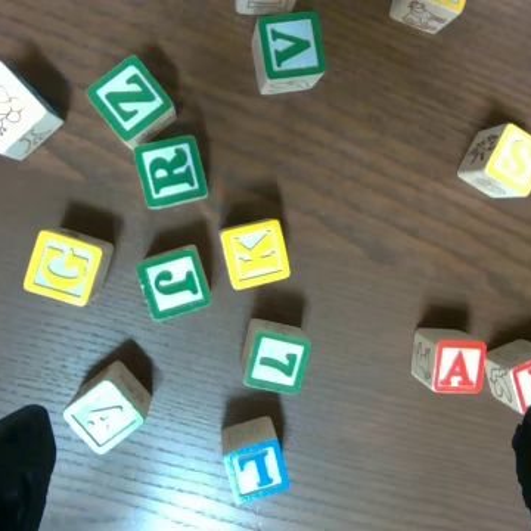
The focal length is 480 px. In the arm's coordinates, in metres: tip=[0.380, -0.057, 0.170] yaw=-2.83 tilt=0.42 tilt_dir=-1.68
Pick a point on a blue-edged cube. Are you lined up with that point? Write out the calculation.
Blue-edged cube: pixel (255, 469)
Where the gripper would land: (222, 301)
Error right in the image ≈ 0.015 m
Error up in the image ≈ -0.085 m
Image right, in the arm's axes = (cos(yaw), sin(yaw)) = (cos(-2.83), sin(-2.83)) = (-0.952, -0.307)
Image up, in the arm's axes = (-sin(yaw), cos(yaw)) = (0.307, -0.952)
Move = error right · image right + error up · image up = 0.015 · (-0.952, -0.307) + (-0.085) · (0.307, -0.952) = (-0.040, 0.076) m
Goal = tip + move = (0.380, -0.057) + (-0.040, 0.076) = (0.340, 0.019) m
Length of the move = √((-0.040)² + 0.076²) = 0.086 m
Lined up (within 0.02 m)? 0.086 ≥ 0.02, so no
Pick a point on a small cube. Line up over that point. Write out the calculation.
Small cube: pixel (108, 407)
Where the gripper would land: (222, 301)
Error right in the image ≈ -0.058 m
Error up in the image ≈ -0.047 m
Image right, in the arm's axes = (cos(yaw), sin(yaw)) = (cos(-2.83), sin(-2.83)) = (-0.952, -0.307)
Image up, in the arm's axes = (-sin(yaw), cos(yaw)) = (0.307, -0.952)
Move = error right · image right + error up · image up = -0.058 · (-0.952, -0.307) + (-0.047) · (0.307, -0.952) = (0.041, 0.063) m
Goal = tip + move = (0.380, -0.057) + (0.041, 0.063) = (0.421, 0.006) m
Length of the move = √(0.041² + 0.063²) = 0.075 m
Lined up already (within 0.02 m)? 0.075 ≥ 0.02, so no
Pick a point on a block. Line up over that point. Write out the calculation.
Block: pixel (0, 105)
Where the gripper would land: (222, 301)
Error right in the image ≈ -0.102 m
Error up in the image ≈ 0.096 m
Image right, in the arm's axes = (cos(yaw), sin(yaw)) = (cos(-2.83), sin(-2.83)) = (-0.952, -0.307)
Image up, in the arm's axes = (-sin(yaw), cos(yaw)) = (0.307, -0.952)
Move = error right · image right + error up · image up = -0.102 · (-0.952, -0.307) + 0.096 · (0.307, -0.952) = (0.127, -0.060) m
Goal = tip + move = (0.380, -0.057) + (0.127, -0.060) = (0.507, -0.117) m
Length of the move = √(0.127² + (-0.060)²) = 0.140 m
Lined up already (within 0.02 m)? 0.140 ≥ 0.02, so no
